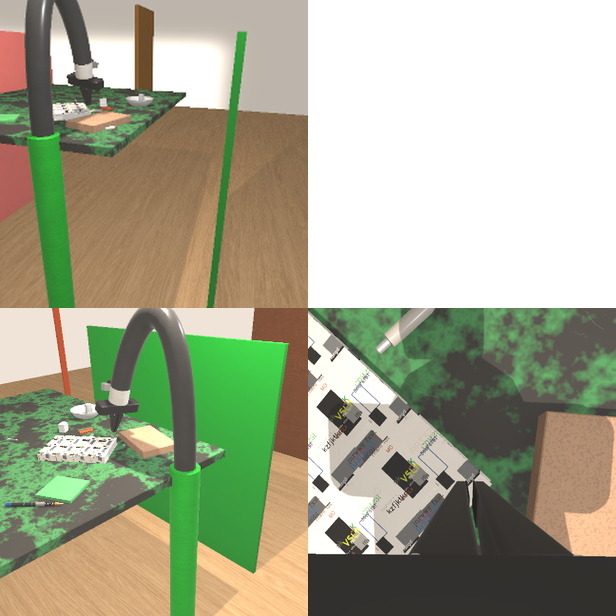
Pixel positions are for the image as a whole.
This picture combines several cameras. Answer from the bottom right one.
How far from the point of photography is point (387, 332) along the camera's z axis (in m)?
0.175

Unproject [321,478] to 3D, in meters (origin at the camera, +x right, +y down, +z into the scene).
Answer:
(-0.091, 0.011, 0.168)

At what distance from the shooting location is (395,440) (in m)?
0.164

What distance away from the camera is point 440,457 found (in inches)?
6.37

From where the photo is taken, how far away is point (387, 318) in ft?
0.605

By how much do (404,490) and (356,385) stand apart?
0.072 metres

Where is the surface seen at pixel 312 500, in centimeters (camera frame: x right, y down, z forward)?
(-9.7, 2.5, 16.9)

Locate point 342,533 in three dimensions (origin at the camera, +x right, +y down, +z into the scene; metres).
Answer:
(-0.077, 0.046, 0.168)

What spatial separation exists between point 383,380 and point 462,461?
0.270 feet

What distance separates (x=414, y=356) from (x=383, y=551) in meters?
0.132

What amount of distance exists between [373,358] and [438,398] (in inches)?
2.13

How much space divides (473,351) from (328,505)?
0.460 feet

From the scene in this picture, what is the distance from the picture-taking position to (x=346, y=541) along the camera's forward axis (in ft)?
0.553

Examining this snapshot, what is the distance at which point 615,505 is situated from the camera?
6.06 inches

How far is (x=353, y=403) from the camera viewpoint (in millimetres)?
165

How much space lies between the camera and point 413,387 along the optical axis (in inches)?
7.27

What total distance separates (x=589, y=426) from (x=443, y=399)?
0.306ft

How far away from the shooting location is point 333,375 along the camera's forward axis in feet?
0.541
